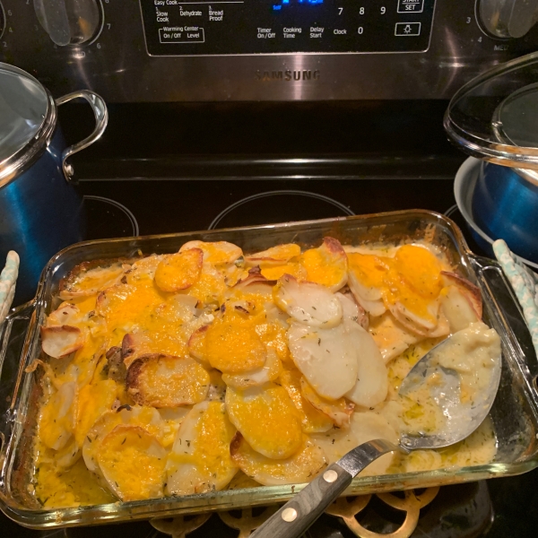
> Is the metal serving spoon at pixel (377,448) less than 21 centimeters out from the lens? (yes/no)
No.
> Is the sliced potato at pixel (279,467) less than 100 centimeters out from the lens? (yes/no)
Yes.
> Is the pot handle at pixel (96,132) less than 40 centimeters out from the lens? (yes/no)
No.
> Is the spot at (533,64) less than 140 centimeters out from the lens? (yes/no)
Yes.
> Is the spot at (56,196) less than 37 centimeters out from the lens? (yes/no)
No.
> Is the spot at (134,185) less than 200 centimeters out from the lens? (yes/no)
Yes.
